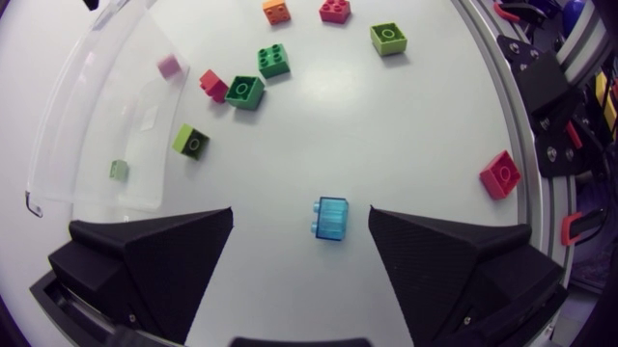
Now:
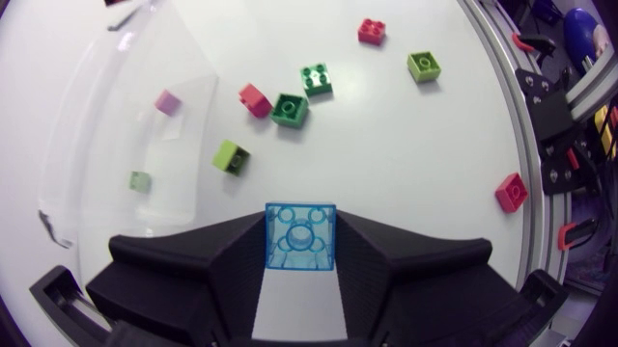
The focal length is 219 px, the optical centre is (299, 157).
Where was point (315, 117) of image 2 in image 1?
[272, 97]
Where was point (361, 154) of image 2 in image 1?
[315, 132]
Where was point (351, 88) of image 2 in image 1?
[310, 67]
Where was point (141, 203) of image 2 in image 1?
[119, 191]
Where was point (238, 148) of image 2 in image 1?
[194, 131]
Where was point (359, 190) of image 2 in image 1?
[312, 170]
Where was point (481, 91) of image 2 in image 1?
[459, 62]
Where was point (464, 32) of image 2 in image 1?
[441, 6]
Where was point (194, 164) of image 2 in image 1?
[163, 151]
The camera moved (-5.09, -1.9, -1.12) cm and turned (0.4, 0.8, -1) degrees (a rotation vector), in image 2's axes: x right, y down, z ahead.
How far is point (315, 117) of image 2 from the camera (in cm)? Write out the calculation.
Match in image 1: (272, 97)
Lens distortion: small
With the camera's turn undone = (272, 97) rotated by (-0.4, -0.8, 1) degrees = (270, 98)
Parallax in x = 270 − 315 = -45 px
Pixels from centre = 270 − 299 = -29 px
Depth = (focal length × move right − pixels from centre × move ahead) ÷ parallax = (219 × (-5.09) − (-29) × (-1.12)) ÷ (-45) = (-1114.71 − 32.48) ÷ (-45) = -1147.19 ÷ (-45) = 25.5 cm
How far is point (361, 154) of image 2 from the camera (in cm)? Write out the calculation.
Match in image 1: (315, 132)
Lens distortion: small
With the camera's turn undone = (315, 132) rotated by (-0.4, -0.8, 1) degrees = (312, 134)
Parallax in x = 312 − 361 = -49 px
Pixels from centre = 312 − 299 = 13 px
Depth = (focal length × move right − pixels from centre × move ahead) ÷ parallax = (219 × (-5.09) − 13 × (-1.12)) ÷ (-49) = (-1114.71 − (-14.56)) ÷ (-49) = -1100.15 ÷ (-49) = 22.5 cm
